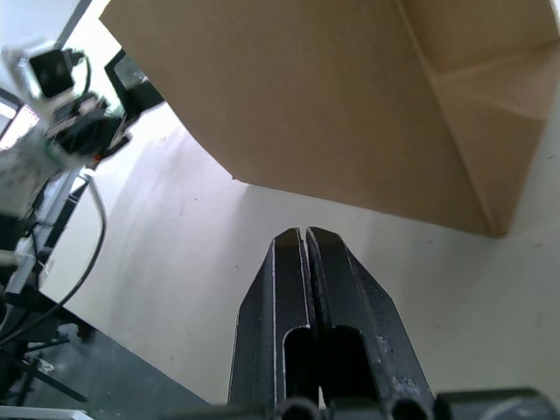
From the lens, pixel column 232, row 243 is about 262 mm away.
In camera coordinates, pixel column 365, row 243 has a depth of 186 mm.
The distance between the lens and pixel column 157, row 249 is 337 mm.
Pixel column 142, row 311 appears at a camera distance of 310 mm.
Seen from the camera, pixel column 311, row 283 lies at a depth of 74 mm.
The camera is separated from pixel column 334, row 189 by 187 mm.
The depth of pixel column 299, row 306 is 66 mm.
